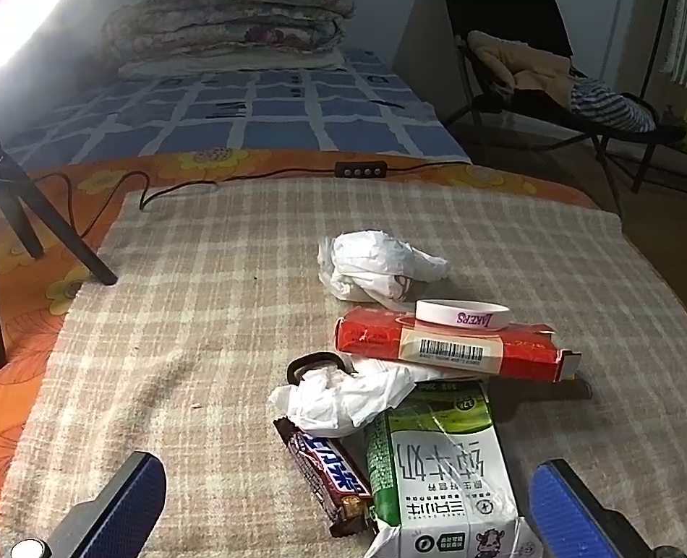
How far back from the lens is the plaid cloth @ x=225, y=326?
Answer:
~32.9 cm
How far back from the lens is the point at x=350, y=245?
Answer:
~33.1 cm
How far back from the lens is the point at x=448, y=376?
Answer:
~25.0 cm
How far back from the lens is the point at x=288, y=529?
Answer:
~21.1 cm
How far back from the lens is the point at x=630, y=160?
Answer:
~178.7 cm
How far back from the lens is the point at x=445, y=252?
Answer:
~43.7 cm
